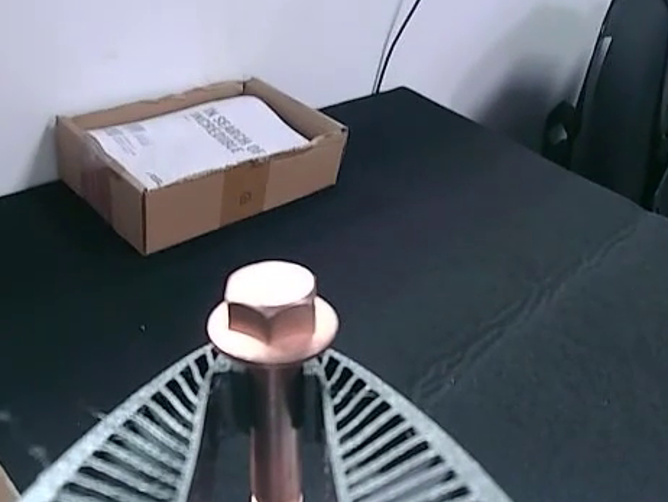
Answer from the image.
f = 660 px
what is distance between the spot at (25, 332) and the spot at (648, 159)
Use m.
My estimate is 0.712 m.
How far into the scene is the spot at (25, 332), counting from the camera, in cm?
Estimated at 34.4 cm.
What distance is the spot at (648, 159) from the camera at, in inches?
Around 31.1 in.
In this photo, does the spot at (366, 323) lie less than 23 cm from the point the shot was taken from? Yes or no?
no
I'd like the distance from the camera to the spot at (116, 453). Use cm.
8.9 cm from the camera.
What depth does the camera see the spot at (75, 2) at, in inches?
That's 16.8 in.
